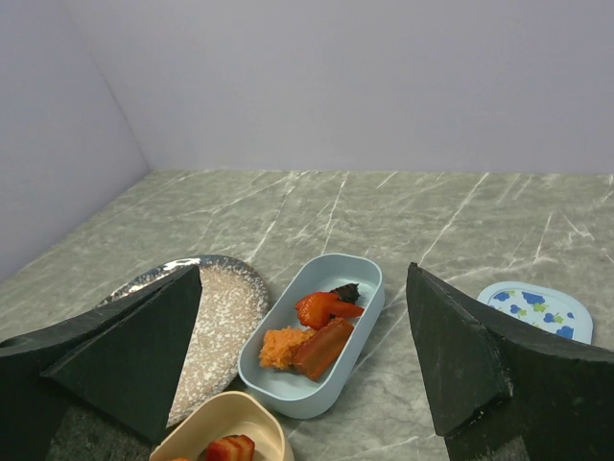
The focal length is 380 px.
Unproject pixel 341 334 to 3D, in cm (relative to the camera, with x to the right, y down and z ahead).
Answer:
(2.7, 10.8, 38.7)

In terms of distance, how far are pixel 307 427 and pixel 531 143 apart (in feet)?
1.632

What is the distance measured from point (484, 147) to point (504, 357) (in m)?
0.584

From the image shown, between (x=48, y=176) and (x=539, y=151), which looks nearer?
(x=539, y=151)

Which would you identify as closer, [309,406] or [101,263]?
[309,406]

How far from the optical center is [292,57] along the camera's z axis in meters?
0.635

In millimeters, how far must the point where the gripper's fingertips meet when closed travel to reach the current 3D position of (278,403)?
231

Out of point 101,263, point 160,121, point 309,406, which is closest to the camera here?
point 309,406

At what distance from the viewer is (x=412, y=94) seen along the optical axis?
58.7cm

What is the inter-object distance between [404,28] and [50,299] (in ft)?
2.266

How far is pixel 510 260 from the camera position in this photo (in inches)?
17.68

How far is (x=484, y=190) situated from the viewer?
56.9 centimetres

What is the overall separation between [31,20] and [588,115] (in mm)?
977

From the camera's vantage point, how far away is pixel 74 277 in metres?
0.644

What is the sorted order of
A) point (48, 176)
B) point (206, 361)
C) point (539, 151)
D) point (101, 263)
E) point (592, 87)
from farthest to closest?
point (48, 176)
point (101, 263)
point (539, 151)
point (592, 87)
point (206, 361)

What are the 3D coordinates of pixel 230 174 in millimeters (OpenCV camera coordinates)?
(-183, -120, 829)

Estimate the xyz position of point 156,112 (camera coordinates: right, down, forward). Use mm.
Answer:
(-357, -264, 852)

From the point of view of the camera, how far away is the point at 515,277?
1.402 ft

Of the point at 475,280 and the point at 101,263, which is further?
the point at 101,263

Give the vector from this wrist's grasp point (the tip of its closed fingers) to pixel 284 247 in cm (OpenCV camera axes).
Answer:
(-4.0, 0.9, 42.5)

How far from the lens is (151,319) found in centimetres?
10.5

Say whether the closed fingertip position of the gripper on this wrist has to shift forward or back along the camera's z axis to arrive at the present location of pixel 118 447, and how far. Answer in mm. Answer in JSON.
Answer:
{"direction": "back", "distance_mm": 60}

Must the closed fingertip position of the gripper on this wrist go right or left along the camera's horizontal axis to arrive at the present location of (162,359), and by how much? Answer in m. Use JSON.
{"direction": "left", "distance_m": 0.040}

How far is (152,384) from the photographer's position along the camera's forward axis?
0.106m

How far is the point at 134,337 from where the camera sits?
0.317 feet

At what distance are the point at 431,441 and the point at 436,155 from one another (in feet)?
1.472

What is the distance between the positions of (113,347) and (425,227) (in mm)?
492
